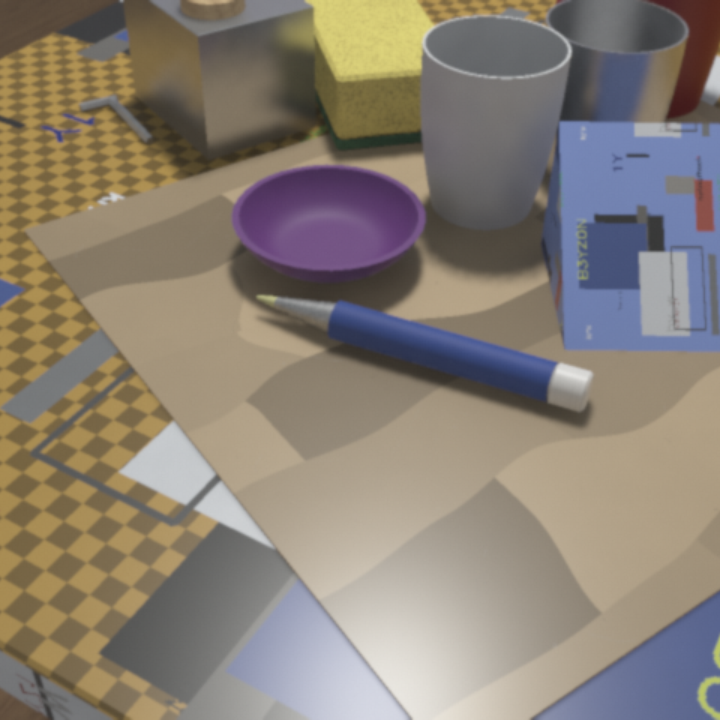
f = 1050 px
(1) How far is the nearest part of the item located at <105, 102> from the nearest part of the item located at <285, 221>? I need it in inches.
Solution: 3.6 inches
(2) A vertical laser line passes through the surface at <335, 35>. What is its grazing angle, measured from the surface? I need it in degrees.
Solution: 90°
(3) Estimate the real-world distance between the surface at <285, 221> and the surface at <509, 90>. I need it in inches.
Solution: 4.5 inches
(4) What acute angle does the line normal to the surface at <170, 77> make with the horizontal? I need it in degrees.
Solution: 0°
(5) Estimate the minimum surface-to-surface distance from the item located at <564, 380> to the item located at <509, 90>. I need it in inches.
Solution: 3.3 inches
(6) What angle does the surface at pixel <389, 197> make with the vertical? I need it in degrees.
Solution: 33°
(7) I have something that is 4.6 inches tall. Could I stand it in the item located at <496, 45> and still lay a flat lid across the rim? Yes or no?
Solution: no
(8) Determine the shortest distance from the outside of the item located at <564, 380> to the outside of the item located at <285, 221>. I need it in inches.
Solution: 0.4 inches
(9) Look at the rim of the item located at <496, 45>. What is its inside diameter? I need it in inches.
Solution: 2.4 inches
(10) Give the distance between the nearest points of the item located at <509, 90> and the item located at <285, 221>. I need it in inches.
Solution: 0.5 inches
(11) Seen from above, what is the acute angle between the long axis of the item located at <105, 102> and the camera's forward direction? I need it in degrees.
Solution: 32°
